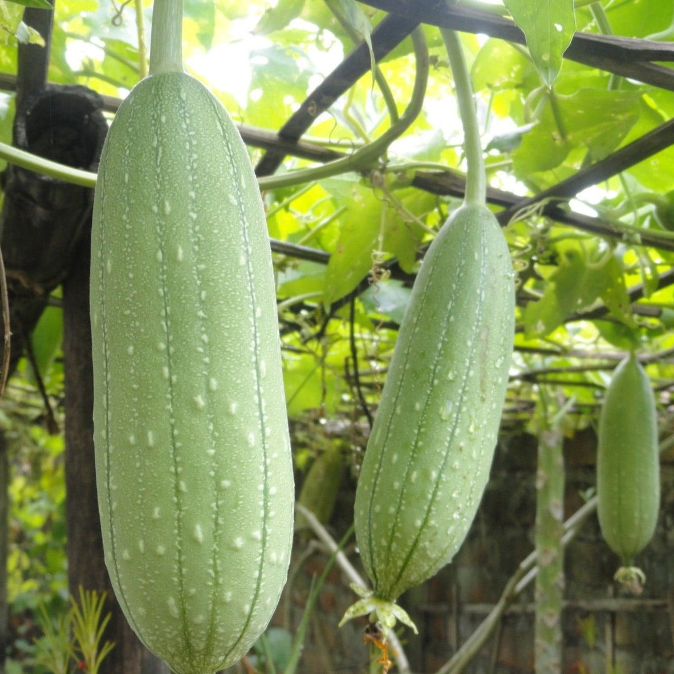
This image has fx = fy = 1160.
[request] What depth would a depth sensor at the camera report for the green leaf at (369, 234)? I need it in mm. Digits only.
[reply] 1041
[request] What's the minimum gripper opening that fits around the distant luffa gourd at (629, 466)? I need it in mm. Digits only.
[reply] 63
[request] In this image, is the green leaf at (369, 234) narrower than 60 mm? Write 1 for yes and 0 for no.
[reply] 0
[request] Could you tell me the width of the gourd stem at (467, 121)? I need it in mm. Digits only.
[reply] 10
